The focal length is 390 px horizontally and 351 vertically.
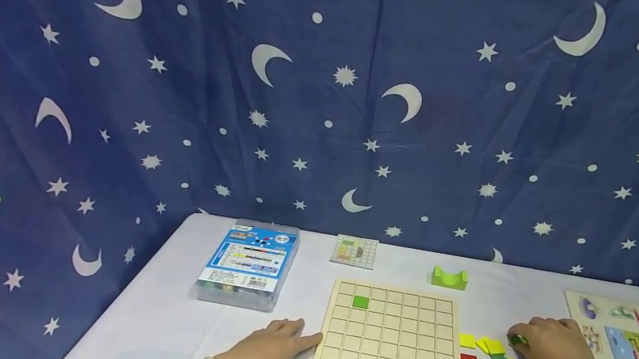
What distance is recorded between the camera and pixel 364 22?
54.8 cm

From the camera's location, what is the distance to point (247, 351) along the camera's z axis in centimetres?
46.4

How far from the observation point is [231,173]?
0.763 metres

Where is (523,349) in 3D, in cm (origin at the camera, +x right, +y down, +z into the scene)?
(32.0, 29.6, 56.3)

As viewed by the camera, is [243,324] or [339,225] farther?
[339,225]

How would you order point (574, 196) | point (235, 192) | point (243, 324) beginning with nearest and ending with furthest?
point (243, 324) < point (574, 196) < point (235, 192)

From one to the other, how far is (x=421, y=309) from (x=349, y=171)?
11.78 inches

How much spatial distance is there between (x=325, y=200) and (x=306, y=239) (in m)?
0.106

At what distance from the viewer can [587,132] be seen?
1.975 ft

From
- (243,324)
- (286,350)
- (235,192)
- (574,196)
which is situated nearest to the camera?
(286,350)

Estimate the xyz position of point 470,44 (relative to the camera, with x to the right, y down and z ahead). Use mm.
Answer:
(205, -201, 546)

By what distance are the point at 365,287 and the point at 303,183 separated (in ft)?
0.802

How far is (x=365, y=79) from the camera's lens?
1.951 ft

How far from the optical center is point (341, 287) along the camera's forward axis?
680mm

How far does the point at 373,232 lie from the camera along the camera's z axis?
792mm

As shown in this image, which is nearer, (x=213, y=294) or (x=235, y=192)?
(x=213, y=294)

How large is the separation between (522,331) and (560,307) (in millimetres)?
171

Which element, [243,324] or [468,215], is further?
[468,215]

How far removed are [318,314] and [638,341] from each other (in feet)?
1.811

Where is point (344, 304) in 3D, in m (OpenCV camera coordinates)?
(0.044, 0.241, 0.649)

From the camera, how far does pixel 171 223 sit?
32.22 inches

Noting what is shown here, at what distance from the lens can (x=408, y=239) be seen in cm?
78.9

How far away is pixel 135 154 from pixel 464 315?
66.0cm
